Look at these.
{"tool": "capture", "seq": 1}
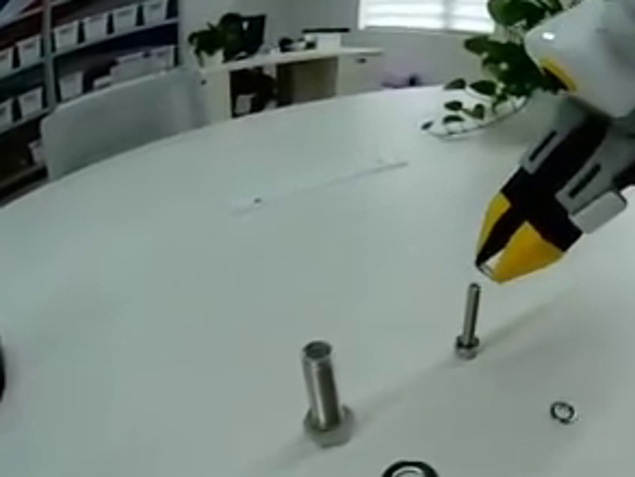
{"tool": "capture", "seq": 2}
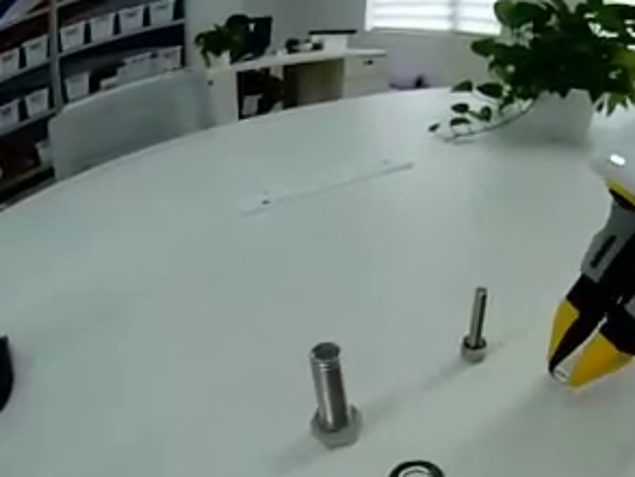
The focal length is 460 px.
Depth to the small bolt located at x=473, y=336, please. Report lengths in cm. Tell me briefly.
Depth: 31.9 cm.
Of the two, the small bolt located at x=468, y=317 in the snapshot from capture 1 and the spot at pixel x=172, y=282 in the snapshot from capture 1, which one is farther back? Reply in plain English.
Looks like the spot at pixel x=172, y=282 in the snapshot from capture 1.
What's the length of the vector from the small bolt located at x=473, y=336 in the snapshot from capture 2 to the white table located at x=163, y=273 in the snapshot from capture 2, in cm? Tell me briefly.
Looks like 34.6 cm.
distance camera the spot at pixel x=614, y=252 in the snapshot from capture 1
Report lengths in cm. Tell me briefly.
I'd estimate 45.2 cm.
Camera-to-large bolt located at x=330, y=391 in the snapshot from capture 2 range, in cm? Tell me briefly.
It's about 25.7 cm away.
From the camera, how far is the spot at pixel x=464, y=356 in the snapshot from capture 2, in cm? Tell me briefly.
Maybe 32.5 cm.
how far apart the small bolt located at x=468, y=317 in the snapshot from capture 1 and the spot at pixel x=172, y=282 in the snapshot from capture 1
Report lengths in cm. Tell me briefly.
Roughly 31.2 cm in a straight line.
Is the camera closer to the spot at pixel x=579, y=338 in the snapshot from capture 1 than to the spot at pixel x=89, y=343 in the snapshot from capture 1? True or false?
True.
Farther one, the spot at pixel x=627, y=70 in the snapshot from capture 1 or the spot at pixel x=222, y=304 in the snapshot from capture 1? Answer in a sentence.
My answer is the spot at pixel x=222, y=304 in the snapshot from capture 1.
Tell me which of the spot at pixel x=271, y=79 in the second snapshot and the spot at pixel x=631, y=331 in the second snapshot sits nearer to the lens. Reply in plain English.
Should be the spot at pixel x=631, y=331 in the second snapshot.
